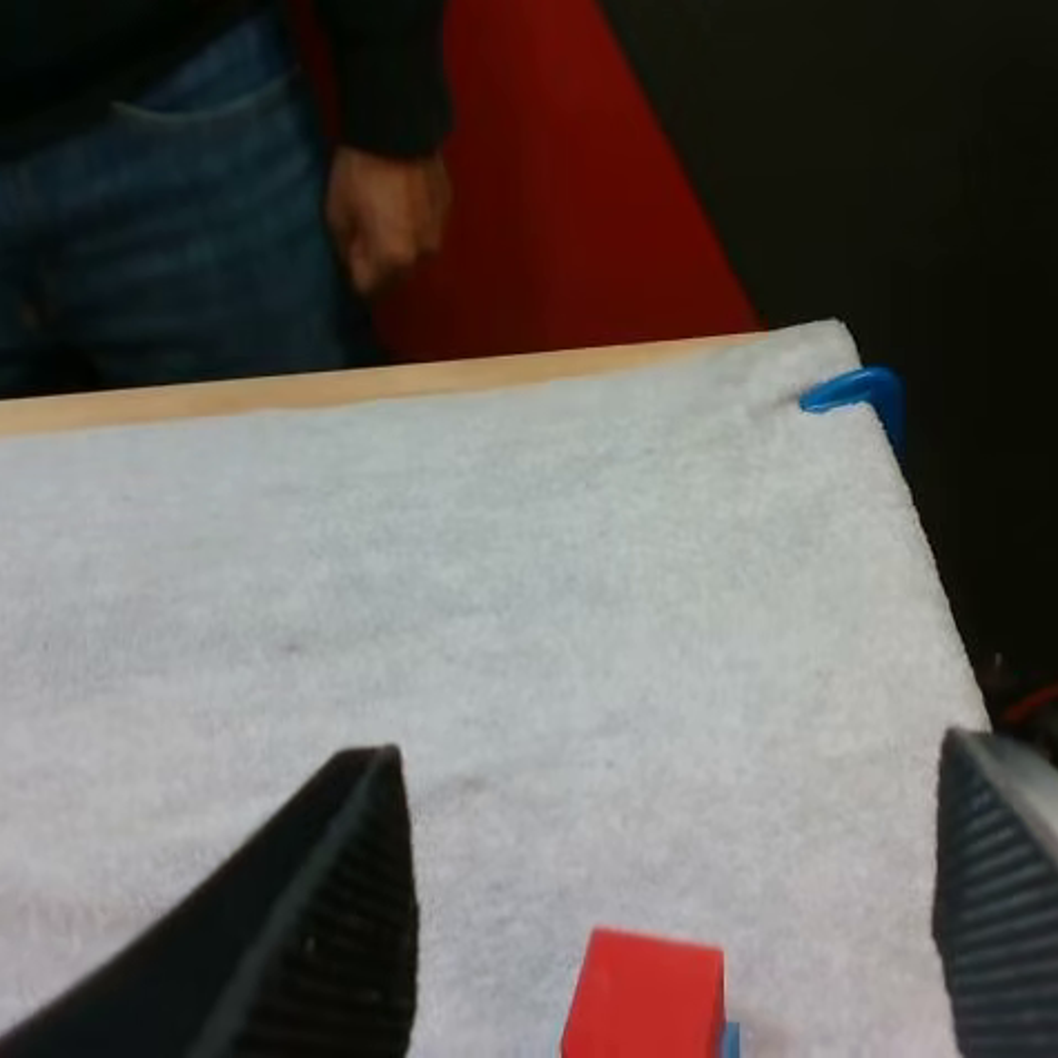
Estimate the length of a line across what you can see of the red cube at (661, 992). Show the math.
True size ≈ 4.2 cm
Edges: (575, 992), (722, 992)
Size in the image = 722 − 575 = 147 px
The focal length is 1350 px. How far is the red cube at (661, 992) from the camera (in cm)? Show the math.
Depth = focal length × true size / size in the image = 1350 × 4.2 / 147 = 38.6 cm
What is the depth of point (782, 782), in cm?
53.9
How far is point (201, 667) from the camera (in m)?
0.612
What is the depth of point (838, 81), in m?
0.959
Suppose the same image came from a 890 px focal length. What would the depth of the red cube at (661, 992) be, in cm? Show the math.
Depth = focal length × true size / size in the image = 890 × 4.2 / 147 = 25.4 cm
